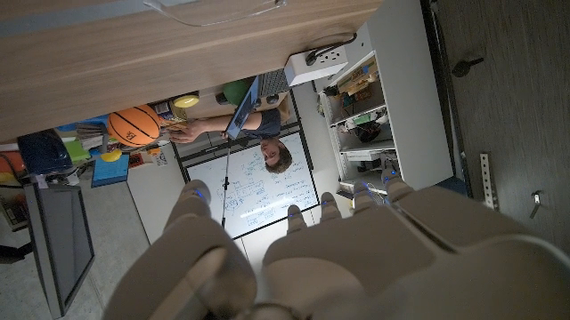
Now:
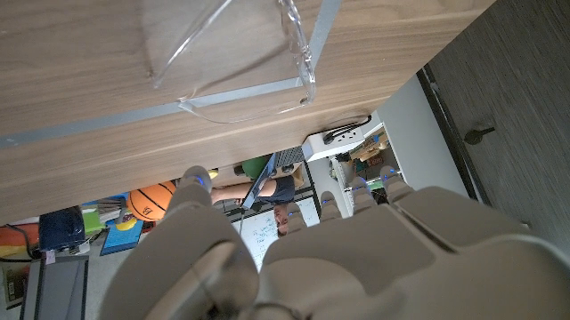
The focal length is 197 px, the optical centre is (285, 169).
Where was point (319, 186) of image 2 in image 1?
[305, 121]
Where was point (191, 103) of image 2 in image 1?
[158, 1]
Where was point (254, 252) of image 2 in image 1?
[243, 183]
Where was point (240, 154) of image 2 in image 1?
[219, 74]
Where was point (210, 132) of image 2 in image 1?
[184, 43]
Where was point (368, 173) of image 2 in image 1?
[354, 108]
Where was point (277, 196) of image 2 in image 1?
[263, 130]
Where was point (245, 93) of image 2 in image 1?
out of view
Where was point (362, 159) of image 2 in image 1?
[349, 93]
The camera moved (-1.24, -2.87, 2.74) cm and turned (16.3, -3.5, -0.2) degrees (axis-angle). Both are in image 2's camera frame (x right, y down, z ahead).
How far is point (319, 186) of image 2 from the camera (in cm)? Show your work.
Same point in image 1: (305, 121)
Lens distortion: small
Without the rotation = (305, 121) rotated by (-16.3, 3.5, 0.2) degrees = (317, 178)
Parallax in y = 178 − 186 = -8 px, too small to triangulate
Depth by eye ≈ 227.6 cm
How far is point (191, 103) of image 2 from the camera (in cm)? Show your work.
Same point in image 1: (158, 1)
Lens distortion: small, but non-square pixels can throw off triangulation
Depth by eye ≈ 22.6 cm
